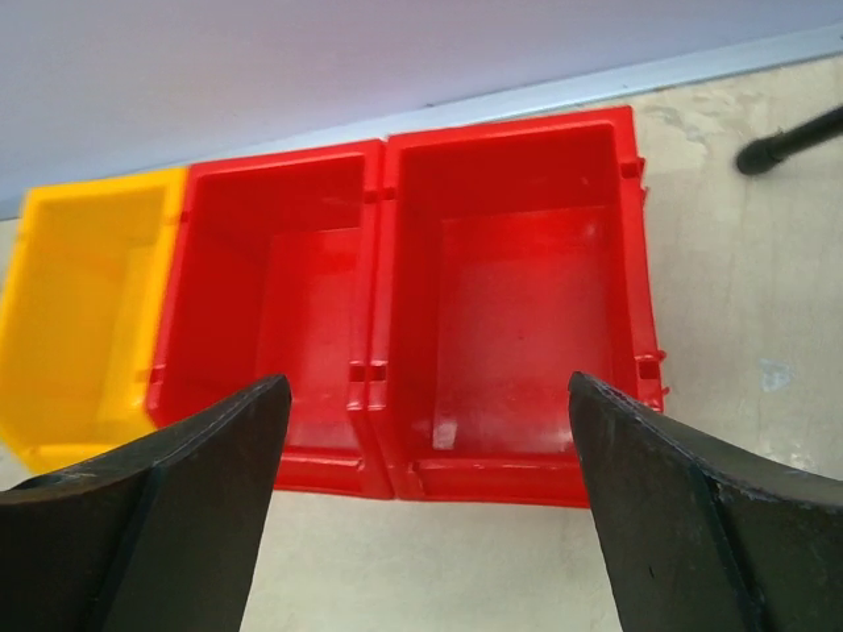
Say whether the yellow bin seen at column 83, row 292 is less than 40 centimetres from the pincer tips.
Yes.
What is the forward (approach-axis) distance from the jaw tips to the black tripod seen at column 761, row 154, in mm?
164 millimetres.
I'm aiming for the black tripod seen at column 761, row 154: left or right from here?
Right.
